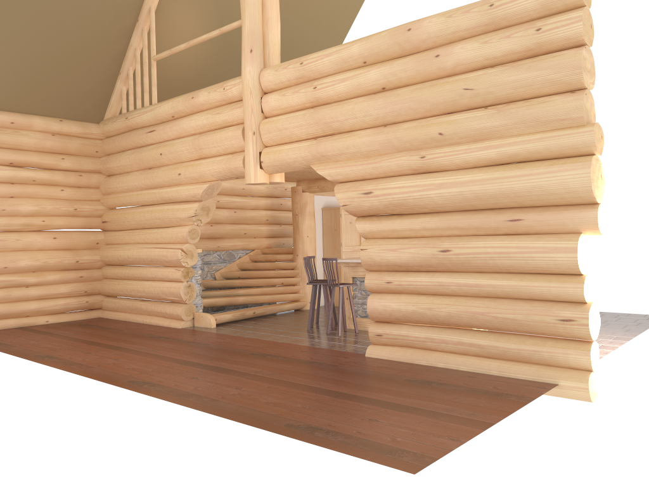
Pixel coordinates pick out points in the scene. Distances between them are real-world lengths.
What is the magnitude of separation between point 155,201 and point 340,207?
4.91 m

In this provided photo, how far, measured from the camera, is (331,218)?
13.7 m

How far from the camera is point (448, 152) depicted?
7.04 m

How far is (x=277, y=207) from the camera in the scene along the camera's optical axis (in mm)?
14475

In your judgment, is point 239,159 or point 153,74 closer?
point 239,159

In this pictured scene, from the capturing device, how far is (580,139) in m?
6.00

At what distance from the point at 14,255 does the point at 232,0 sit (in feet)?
24.0

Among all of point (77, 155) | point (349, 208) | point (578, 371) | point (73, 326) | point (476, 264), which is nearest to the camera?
point (578, 371)

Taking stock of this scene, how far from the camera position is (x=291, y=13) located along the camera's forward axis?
14.1 metres

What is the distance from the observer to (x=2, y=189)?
1125 cm

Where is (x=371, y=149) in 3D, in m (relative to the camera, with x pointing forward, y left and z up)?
(7.81, -0.65, 1.30)

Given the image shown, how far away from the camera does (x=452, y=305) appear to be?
22.9ft

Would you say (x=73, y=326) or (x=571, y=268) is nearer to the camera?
(x=571, y=268)

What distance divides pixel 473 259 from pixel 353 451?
323 cm

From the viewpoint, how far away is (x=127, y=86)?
41.0 ft

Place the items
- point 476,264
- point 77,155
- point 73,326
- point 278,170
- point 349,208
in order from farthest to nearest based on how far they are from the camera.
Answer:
1. point 77,155
2. point 73,326
3. point 278,170
4. point 349,208
5. point 476,264

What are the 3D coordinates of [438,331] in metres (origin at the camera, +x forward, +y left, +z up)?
(7.17, -1.46, -1.13)

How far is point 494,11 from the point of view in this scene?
661 cm

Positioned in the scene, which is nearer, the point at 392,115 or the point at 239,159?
the point at 392,115

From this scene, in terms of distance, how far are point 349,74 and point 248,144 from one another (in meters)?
2.16

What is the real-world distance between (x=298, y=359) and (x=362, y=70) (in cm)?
415

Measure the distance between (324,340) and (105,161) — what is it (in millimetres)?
6902

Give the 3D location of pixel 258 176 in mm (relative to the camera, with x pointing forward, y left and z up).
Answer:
(9285, 1094, 1105)
